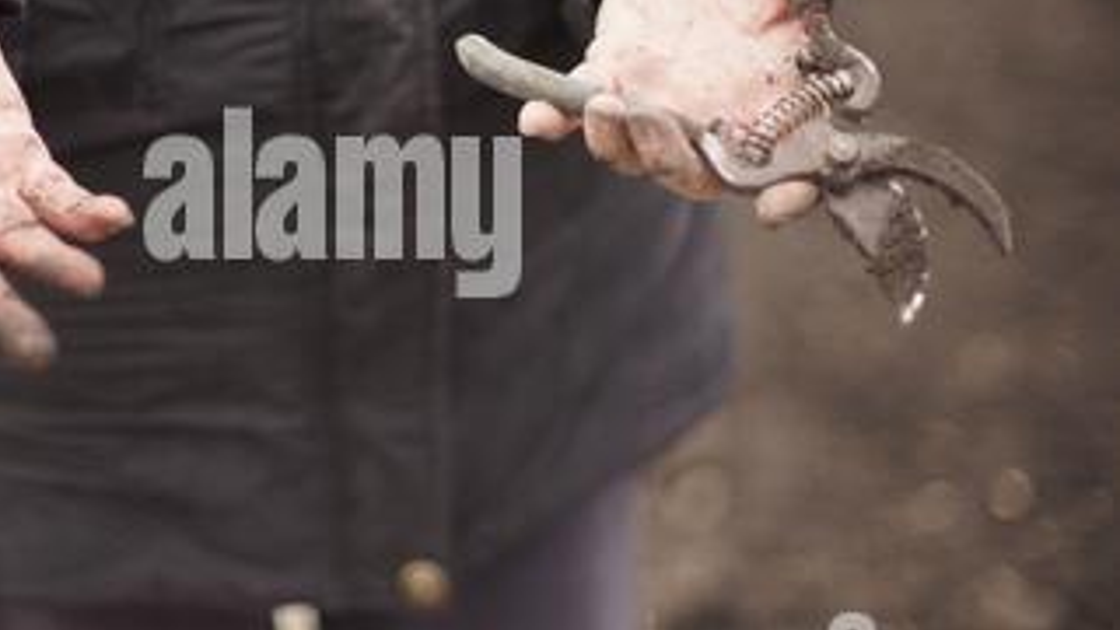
1. The pruning shears: how long? Roughly is fine. Answer in a sentence.
I'd guess 216 mm.
2. I want to know how far the pruning shears is from the camera. Roughly is fine. Tell me briefly.
1052 mm, roughly.
3. Looking at the picture, what's the actual width of the pruning shears? Roughly is fine. Tell me briefly.
Probably around 65 mm.
4. What's the distance to the curved metal blade at 943,180 from the camera position? Roughly is fine. Answer in a sentence.
The curved metal blade at 943,180 sits about 1071 mm away.
